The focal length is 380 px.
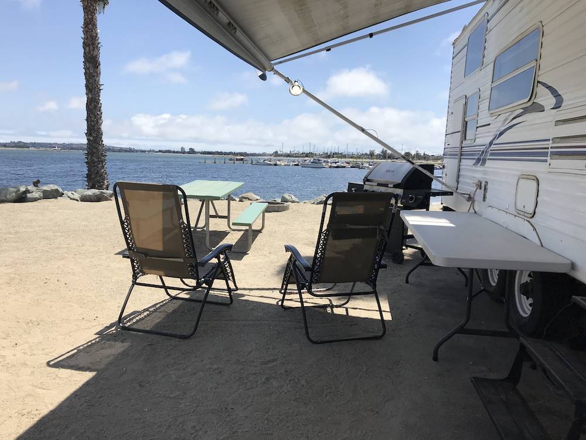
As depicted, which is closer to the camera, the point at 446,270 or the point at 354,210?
the point at 354,210

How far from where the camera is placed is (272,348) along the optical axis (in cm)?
261

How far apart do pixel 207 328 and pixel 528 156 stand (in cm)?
273

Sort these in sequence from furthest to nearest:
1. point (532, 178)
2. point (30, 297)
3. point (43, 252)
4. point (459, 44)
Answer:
1. point (459, 44)
2. point (43, 252)
3. point (30, 297)
4. point (532, 178)

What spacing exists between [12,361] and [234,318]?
1.46m

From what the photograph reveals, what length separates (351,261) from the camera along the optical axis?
2863 mm

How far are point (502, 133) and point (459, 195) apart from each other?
1282 millimetres

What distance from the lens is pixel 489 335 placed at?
2557 mm

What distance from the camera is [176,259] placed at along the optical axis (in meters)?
2.79

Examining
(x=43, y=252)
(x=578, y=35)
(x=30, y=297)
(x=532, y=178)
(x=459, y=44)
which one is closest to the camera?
(x=578, y=35)

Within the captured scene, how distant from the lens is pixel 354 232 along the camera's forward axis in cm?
276

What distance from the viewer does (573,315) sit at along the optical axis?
2.36m

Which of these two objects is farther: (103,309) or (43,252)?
(43,252)

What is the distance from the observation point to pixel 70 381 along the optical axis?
7.13ft

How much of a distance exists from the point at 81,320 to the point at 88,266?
141 cm

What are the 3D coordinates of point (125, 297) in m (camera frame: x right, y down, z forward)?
(-1.50, 0.69, 3.36)

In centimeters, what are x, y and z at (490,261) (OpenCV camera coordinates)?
(113, 24, 215)

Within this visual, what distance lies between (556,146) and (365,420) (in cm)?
205

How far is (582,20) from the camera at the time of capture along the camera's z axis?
7.16 feet

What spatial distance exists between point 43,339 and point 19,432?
3.20 feet

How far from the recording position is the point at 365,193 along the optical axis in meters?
2.63

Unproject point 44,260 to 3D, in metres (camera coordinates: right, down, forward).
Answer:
(-2.80, 0.46, 4.23)

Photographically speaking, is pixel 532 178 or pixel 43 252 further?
pixel 43 252
